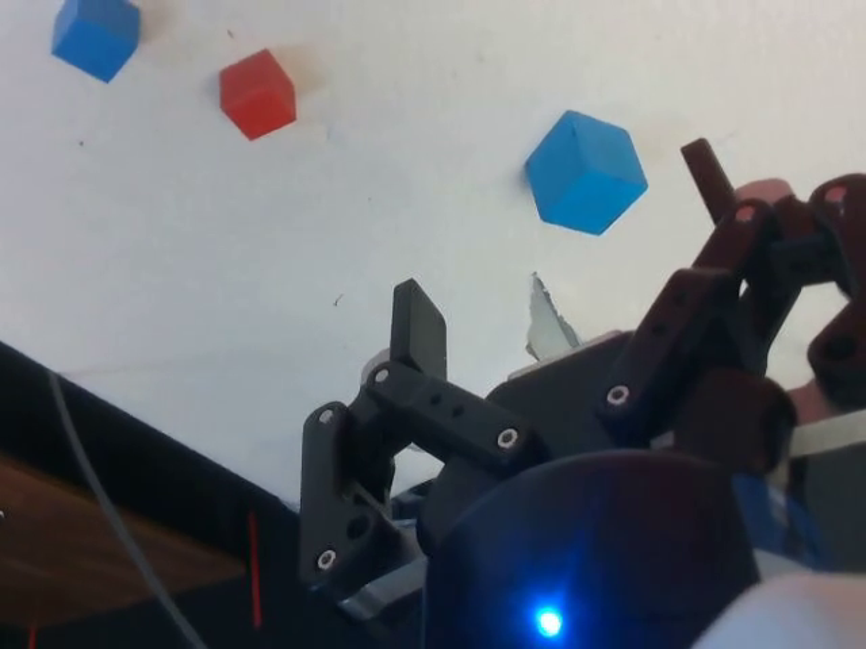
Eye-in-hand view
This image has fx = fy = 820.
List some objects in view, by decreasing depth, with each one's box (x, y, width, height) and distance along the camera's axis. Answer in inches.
1. blue cube: [526, 111, 122, 124]; 19.0 in
2. red cube: [219, 49, 77, 92]; 16.7 in
3. blue cube: [51, 0, 90, 82]; 15.1 in

